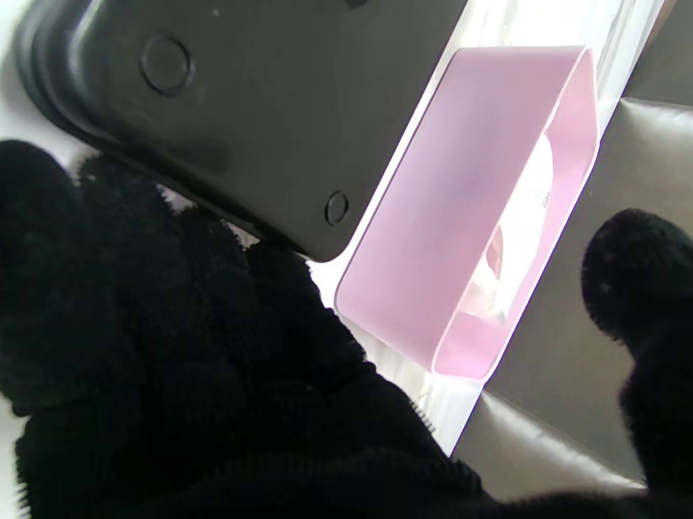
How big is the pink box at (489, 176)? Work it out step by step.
True size ≈ 15.3 cm
Endpoints: (404, 353), (553, 47)
Size in the image = sqrt((553 - 404)^2 + (353 - 47)^2) = 340 px
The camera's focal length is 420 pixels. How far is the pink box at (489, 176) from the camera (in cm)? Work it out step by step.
Depth = focal length * true size / size in the image = 420 * 15.3 / 340 = 18.9 cm
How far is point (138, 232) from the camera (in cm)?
7.9
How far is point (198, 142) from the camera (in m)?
0.088
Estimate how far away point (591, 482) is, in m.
0.416
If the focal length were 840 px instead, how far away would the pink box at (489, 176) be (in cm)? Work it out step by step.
Depth = focal length * true size / size in the image = 840 * 15.3 / 340 = 37.8 cm
